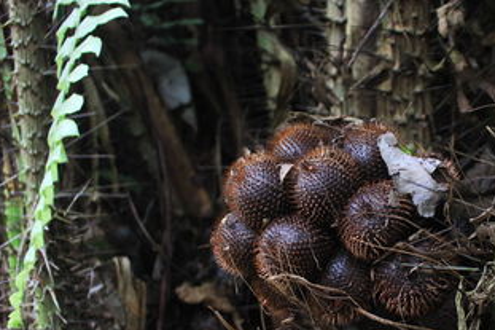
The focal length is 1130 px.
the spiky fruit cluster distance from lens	768 mm
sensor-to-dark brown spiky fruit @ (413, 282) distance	739 mm
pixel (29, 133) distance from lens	839 mm
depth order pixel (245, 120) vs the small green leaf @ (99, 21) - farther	pixel (245, 120)
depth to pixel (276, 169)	774 mm
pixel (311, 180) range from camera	752 mm
